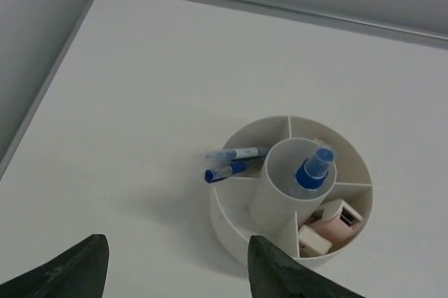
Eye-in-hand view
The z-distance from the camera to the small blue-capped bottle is 295 millimeters.
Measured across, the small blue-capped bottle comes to 22 millimeters.
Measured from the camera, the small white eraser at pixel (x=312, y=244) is 326 millimeters away.
